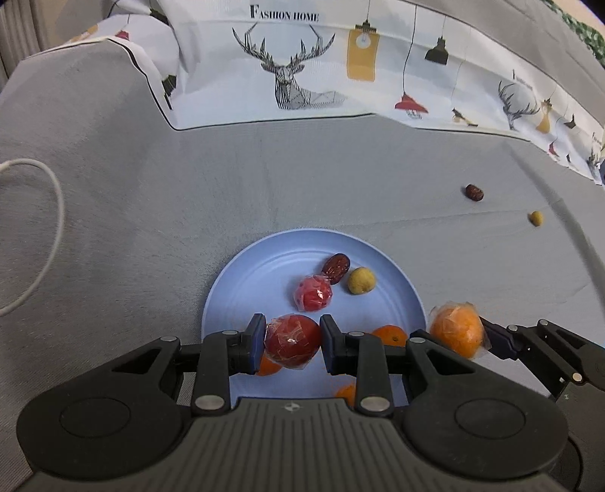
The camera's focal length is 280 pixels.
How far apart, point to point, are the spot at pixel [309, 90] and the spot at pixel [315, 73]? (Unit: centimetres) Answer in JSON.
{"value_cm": 4.5}
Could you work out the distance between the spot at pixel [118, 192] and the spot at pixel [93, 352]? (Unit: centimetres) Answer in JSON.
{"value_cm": 15.1}
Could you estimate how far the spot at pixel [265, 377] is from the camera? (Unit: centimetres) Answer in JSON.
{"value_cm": 21.1}
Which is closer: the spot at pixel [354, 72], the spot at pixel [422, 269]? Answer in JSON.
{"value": "spot at pixel [422, 269]"}
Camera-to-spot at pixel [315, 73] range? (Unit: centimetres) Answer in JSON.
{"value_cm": 44.5}
